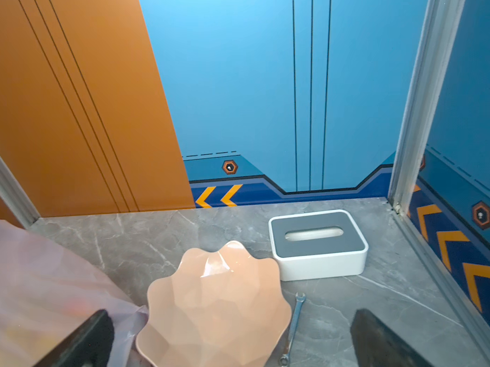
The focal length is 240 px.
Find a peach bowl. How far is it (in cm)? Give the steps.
Position in the image: (211, 332)
Edges: (140, 331), (288, 303)
Span in the image = √((288 − 140)² + (331 − 303)²) = 151 px
Actual span ≈ 24.2 cm
Depth = focal length × actual span ÷ span in the image = 240 × 24.2 ÷ 151 = 38.5 cm
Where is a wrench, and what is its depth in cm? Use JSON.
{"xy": [284, 362], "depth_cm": 36.6}
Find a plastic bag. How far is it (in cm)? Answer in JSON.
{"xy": [2, 292], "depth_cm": 27.7}
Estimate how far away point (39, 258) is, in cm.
33.8
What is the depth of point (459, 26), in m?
0.428
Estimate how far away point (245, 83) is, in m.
0.568
